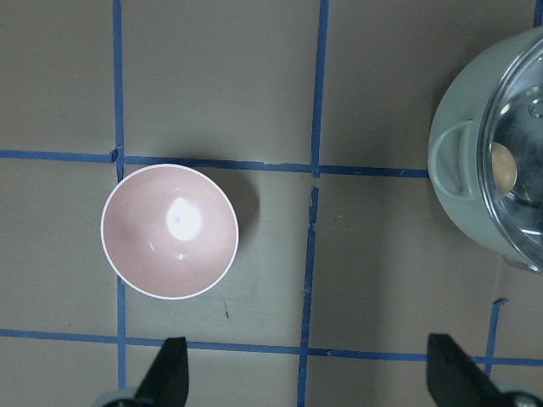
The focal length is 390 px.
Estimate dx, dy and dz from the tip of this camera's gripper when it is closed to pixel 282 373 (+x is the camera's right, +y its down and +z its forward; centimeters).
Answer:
(0.0, 16.5, 35.9)

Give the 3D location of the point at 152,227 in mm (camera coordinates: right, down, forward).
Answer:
(-148, 28, 480)

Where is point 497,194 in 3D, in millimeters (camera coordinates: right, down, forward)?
(197, -9, 347)

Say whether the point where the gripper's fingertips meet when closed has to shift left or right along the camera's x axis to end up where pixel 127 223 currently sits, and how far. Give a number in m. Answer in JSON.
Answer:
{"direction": "left", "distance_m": 0.179}

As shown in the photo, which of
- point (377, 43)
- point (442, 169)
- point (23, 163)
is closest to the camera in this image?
point (442, 169)

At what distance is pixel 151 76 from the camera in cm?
46.7

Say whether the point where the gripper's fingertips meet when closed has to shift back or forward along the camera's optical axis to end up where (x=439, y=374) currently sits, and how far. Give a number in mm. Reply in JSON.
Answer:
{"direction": "back", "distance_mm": 26}

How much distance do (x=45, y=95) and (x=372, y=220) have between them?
42.5cm

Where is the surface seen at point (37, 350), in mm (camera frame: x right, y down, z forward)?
(-316, 195, 524)

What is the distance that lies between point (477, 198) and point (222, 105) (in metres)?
0.293

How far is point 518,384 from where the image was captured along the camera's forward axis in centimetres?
51.2

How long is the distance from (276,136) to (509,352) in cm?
40.8

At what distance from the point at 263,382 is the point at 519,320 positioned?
339mm

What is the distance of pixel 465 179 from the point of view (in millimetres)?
357

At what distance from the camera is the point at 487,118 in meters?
0.335

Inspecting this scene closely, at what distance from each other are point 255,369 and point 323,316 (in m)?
0.115

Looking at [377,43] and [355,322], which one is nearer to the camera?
[377,43]

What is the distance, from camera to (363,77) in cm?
46.0

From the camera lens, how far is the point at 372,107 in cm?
46.5

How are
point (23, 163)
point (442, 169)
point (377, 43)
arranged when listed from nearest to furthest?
point (442, 169) → point (377, 43) → point (23, 163)

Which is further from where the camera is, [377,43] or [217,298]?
[217,298]

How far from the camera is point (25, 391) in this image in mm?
534

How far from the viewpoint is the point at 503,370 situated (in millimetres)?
510

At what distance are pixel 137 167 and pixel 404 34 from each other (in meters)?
0.353

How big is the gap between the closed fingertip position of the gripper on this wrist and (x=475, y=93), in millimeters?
311

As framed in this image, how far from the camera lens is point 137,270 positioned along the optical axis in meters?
0.445

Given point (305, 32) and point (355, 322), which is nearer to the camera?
point (305, 32)
